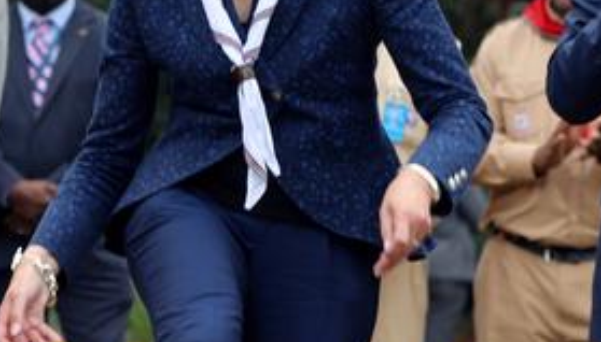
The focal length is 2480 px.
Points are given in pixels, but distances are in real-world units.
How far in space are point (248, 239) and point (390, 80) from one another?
10.2 feet

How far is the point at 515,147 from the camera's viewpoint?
826 centimetres

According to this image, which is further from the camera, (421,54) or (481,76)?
(481,76)

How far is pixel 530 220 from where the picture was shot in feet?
27.4

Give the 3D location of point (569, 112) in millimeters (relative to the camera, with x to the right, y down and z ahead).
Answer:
(589, -127, 5445)

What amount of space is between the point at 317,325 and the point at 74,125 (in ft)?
16.1

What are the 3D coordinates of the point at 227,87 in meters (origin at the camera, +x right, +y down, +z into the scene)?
(-0.15, -0.18, 5.17)

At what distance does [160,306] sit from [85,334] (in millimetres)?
4901

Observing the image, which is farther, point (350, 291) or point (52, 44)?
point (52, 44)

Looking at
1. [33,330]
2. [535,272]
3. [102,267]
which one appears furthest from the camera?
[102,267]

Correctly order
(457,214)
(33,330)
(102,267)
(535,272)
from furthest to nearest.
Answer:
(457,214) > (102,267) > (535,272) > (33,330)

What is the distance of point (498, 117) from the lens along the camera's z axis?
8.51 meters

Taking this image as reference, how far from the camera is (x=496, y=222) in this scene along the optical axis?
8494 millimetres

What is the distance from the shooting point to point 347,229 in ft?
16.9

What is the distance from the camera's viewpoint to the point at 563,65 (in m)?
5.35

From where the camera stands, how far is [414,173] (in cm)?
488

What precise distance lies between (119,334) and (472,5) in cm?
1227

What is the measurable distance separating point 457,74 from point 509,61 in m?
3.29

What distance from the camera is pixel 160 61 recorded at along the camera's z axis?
5.27m

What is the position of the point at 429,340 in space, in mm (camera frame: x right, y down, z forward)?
(772, 1017, 14819)

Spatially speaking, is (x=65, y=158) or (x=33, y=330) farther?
(x=65, y=158)

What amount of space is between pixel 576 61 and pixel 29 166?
482 cm

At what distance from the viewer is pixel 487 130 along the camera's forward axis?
522 centimetres
